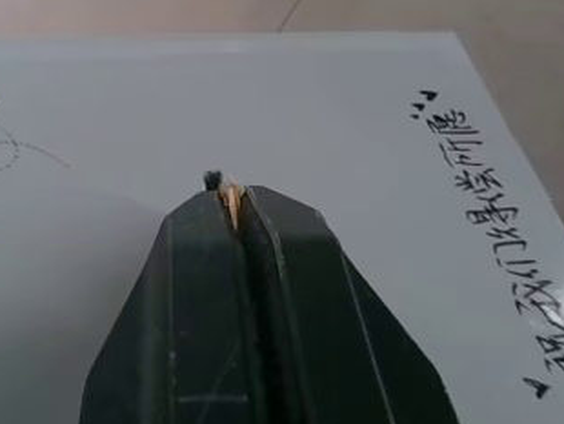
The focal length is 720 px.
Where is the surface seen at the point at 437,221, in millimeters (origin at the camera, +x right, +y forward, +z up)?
(26, 128, -1)

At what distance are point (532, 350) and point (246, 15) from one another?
288mm

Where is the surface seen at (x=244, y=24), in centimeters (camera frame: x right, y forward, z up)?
(-2.0, 36.6, 9.7)

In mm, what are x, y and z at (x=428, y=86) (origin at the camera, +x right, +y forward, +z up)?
(29, 149, 25)

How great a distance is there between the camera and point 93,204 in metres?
0.114

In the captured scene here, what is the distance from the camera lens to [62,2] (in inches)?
13.74

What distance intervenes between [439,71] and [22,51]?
8.5 cm

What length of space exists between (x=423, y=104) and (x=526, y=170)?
0.023m

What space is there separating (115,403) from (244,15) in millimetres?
332

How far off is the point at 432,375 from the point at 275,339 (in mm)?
14

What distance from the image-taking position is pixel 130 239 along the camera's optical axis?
11.2 centimetres

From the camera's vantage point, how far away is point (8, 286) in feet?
0.333

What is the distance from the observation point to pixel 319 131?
0.446 feet

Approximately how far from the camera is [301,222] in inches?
3.29

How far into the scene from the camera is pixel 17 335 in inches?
3.80

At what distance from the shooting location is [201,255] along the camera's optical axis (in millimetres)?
76

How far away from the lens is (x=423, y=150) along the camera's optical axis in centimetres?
13.8
